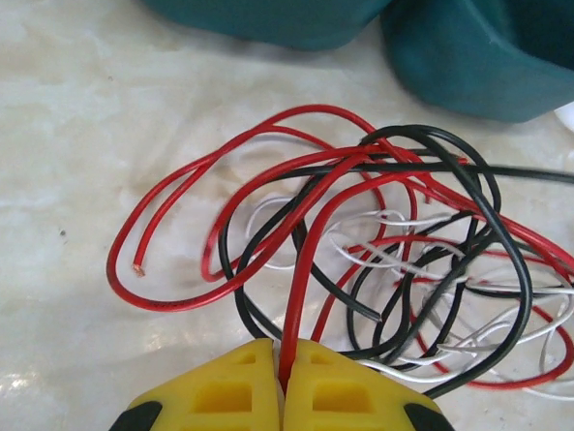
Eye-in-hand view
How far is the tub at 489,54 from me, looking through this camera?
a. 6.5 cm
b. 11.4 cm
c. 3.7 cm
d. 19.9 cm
d. 19.9 cm
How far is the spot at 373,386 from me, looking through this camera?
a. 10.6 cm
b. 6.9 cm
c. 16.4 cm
b. 6.9 cm
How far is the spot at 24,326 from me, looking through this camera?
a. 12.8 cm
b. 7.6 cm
a. 12.8 cm
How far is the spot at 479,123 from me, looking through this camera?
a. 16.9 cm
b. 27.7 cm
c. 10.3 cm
b. 27.7 cm
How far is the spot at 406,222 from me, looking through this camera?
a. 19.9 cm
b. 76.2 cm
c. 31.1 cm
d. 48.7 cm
a. 19.9 cm
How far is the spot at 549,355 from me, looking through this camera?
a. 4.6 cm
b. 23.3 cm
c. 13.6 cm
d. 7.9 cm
b. 23.3 cm
